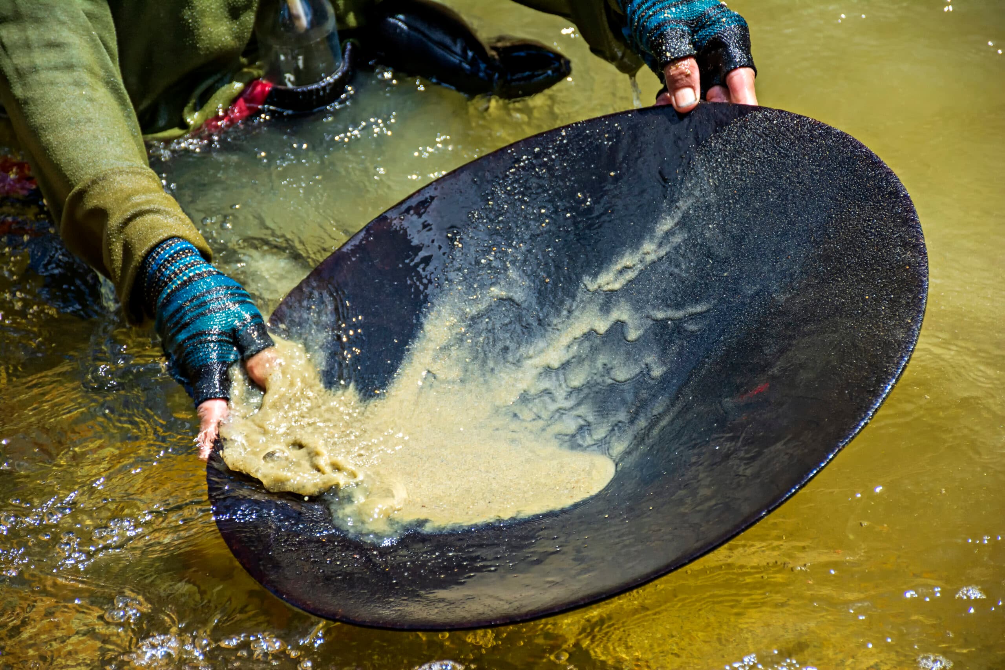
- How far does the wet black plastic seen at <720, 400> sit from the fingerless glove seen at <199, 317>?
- Roughly 41 centimetres.
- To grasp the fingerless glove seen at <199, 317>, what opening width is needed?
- Looks like 8 centimetres.
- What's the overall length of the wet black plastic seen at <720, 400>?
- Somewhere around 56 centimetres.
